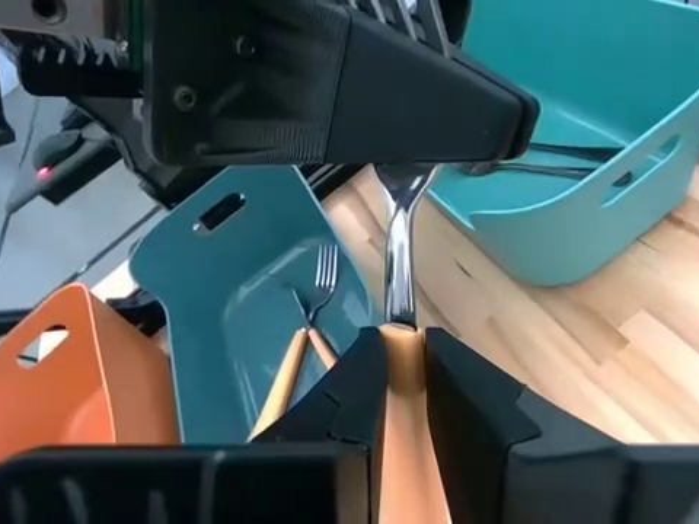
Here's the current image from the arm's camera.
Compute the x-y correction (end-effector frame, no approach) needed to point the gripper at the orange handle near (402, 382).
left 0.1 inches / down 0.1 inches
